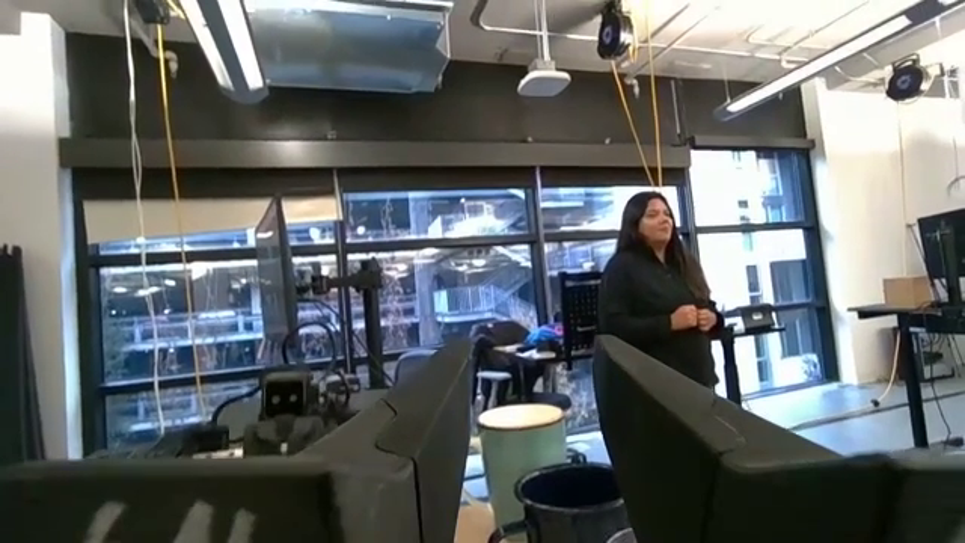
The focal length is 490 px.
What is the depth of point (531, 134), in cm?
369.3
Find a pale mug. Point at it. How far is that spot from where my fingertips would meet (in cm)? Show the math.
Where the fingertips would meet: at (539, 355), depth ≈ 10.9 cm
Pale mug: at (519, 442), depth ≈ 48.9 cm
Ahead = object depth − fingertip depth = 48.9 − 10.9 = 38.0 cm
Right of the fingertips ≈ 1.7 cm
Down from the fingertips ≈ 15.2 cm
Total distance = √(ahead² + right² + down²) = √(38.0² + 1.7² + 15.2²) = 41.0 cm
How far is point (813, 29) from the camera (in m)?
3.663
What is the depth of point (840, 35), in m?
3.735
